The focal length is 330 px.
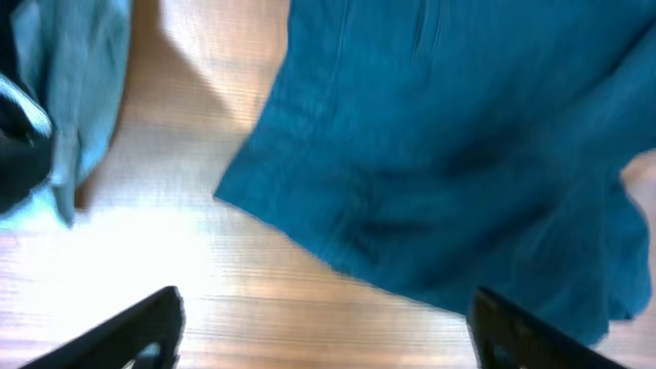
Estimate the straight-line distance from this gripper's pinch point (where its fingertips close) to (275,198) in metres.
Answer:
0.193

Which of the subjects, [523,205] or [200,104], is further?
[523,205]

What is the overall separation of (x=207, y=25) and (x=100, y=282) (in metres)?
0.232

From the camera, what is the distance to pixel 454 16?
0.842ft

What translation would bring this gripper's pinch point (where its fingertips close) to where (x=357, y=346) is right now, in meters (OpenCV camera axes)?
(0.030, 0.134, 0.248)

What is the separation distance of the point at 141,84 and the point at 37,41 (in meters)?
0.066

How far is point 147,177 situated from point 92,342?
22.7cm

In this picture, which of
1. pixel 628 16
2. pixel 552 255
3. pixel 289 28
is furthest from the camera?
pixel 552 255

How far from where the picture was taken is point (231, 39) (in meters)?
0.241

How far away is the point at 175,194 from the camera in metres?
0.270

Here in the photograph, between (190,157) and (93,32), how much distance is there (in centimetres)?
10.0

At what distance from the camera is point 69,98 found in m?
0.202

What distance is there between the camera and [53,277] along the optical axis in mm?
278

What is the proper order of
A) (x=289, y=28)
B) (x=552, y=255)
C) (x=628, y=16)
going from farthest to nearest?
1. (x=552, y=255)
2. (x=628, y=16)
3. (x=289, y=28)

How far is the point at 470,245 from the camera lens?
0.321 meters

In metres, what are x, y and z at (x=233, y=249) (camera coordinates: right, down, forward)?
(-0.084, 0.056, 0.292)

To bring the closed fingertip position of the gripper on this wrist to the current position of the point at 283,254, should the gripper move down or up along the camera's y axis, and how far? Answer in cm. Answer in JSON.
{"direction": "down", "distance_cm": 2.9}

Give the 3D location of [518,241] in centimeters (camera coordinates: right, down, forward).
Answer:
(18.5, 5.5, 32.2)

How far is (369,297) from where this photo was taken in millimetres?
326

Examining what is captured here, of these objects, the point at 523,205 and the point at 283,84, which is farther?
the point at 523,205

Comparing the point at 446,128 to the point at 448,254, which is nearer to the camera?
the point at 446,128

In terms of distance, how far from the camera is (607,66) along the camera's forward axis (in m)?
0.285

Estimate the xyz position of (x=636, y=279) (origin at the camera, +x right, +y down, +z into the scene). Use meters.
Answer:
(0.319, 0.098, 0.342)

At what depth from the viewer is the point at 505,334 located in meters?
0.076

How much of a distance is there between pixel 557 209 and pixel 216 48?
33.5 centimetres

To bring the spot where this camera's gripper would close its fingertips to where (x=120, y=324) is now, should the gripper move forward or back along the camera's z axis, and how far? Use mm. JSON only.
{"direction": "back", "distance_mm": 26}

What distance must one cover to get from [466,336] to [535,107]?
0.807 ft
